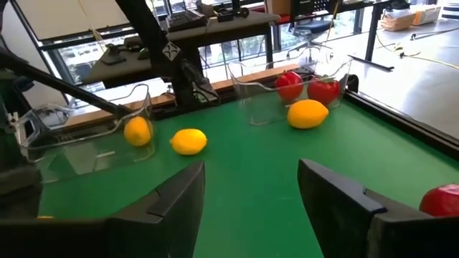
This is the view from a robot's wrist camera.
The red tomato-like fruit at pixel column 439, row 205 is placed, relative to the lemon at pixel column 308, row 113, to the right in this shot.
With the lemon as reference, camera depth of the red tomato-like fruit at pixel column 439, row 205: closer.
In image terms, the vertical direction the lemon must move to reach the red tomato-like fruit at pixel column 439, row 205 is down.
